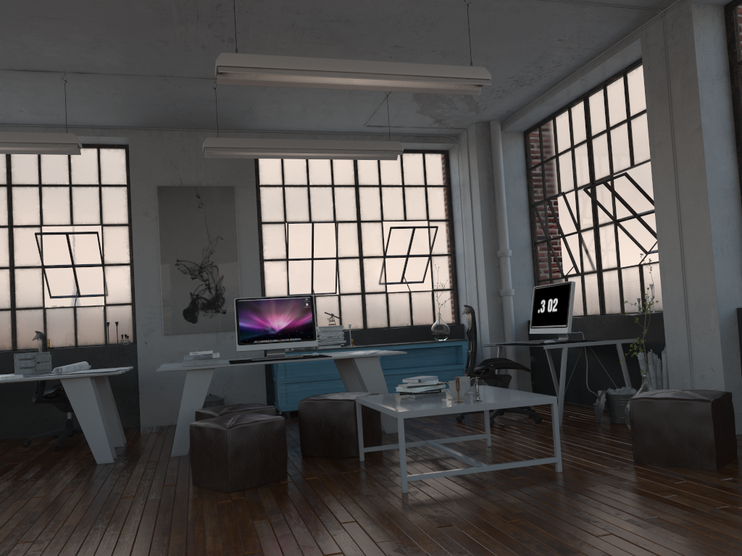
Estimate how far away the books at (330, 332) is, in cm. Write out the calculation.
Edges: (316, 332), (343, 332)
Physical span ≈ 31.1 cm
Apparent span = 343 - 316 = 27 px
Focal length ≈ 640 px
Distance = focal length · physical span / apparent span = 640 · 31.1 / 27 = 737.2 cm
